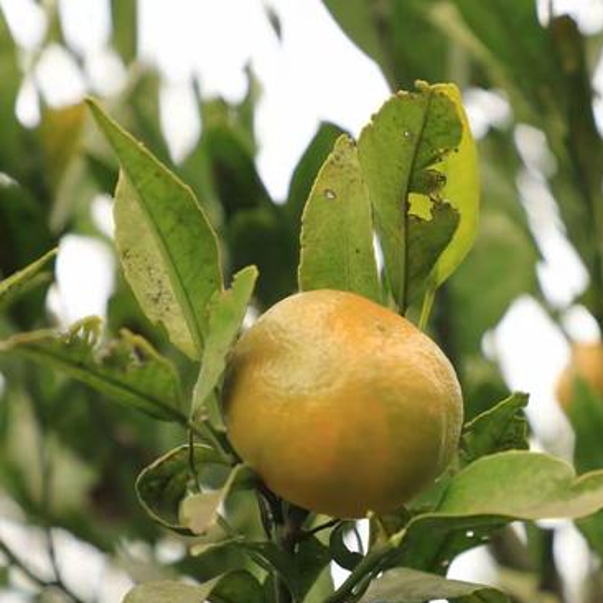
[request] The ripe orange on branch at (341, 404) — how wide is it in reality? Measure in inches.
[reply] roughly 2.4 in
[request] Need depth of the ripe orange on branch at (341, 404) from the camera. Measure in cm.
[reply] roughly 60.7 cm
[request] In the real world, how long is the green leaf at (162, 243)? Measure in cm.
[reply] roughly 7.3 cm
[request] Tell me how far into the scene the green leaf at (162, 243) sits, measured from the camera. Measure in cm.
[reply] roughly 64.3 cm
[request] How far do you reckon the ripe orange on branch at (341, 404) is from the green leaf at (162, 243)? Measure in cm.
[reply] roughly 7.4 cm
